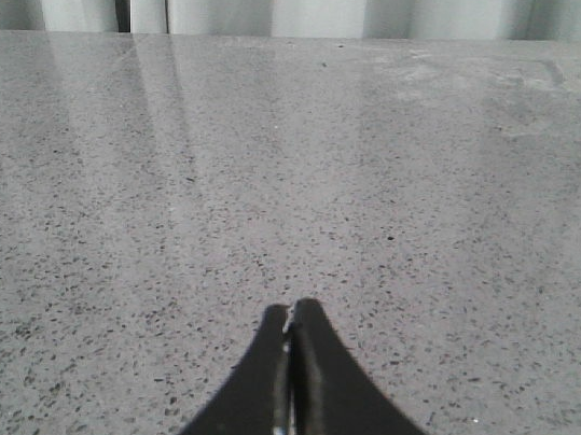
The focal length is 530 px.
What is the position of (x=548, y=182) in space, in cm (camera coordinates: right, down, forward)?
(15.7, -2.1, 32.5)

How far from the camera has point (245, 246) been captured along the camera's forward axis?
0.264 meters

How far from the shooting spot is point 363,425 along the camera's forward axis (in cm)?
7.1

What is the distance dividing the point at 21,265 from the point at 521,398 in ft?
0.715

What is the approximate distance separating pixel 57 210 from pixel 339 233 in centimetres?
15.3

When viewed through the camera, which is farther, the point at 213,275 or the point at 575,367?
the point at 213,275

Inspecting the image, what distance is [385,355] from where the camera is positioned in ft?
0.672

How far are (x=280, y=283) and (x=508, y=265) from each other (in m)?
0.109

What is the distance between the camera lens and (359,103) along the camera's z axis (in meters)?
0.439

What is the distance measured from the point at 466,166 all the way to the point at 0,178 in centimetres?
28.8

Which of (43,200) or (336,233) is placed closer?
(336,233)

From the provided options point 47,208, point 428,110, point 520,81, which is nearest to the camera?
point 47,208

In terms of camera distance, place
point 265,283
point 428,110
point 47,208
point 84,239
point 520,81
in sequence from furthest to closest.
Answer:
1. point 520,81
2. point 428,110
3. point 47,208
4. point 84,239
5. point 265,283

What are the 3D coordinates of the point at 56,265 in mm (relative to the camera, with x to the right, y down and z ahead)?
(-109, 22, 250)

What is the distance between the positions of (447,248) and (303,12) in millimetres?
441

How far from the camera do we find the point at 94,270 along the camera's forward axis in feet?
0.808

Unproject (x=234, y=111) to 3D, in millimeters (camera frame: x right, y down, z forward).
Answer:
(-45, -85, 422)

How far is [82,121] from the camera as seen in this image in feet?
1.305

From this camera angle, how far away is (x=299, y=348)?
3.63 inches

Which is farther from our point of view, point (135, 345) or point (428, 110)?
point (428, 110)

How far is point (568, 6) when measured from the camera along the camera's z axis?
2.000 feet

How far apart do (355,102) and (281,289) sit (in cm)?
24.6

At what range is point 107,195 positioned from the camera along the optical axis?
0.999ft
